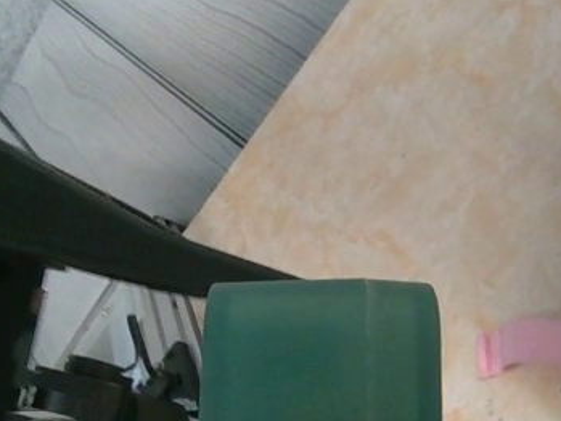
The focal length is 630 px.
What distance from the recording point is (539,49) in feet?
1.331

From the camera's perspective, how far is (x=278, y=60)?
696 millimetres

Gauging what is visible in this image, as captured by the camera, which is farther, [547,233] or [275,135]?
[275,135]

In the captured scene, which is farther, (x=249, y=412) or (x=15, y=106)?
(x=15, y=106)

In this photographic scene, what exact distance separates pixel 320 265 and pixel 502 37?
211 millimetres

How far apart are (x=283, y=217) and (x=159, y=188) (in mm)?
233

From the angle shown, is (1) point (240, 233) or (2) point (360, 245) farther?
(1) point (240, 233)

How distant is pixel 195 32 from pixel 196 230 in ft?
0.667

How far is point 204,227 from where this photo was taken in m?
0.668

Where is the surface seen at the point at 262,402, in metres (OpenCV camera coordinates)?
(-0.002, 0.027, 0.085)

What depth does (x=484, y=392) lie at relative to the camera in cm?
33.4

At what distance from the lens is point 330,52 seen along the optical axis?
23.93 inches

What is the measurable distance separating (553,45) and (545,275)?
156 mm

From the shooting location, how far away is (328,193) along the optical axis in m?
0.521

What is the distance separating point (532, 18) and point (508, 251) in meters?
0.167

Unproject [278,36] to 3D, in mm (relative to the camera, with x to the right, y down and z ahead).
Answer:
(-1, -184, 685)

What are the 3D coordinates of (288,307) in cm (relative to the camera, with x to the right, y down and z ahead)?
(0.1, 1.4, 8.9)

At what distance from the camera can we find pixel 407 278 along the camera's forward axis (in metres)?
0.415

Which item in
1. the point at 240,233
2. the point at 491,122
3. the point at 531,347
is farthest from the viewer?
the point at 240,233

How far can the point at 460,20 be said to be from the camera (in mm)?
479

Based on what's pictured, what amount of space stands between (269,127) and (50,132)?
0.229 meters

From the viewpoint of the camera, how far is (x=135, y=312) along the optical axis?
710 millimetres

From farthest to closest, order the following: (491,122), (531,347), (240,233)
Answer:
(240,233), (491,122), (531,347)
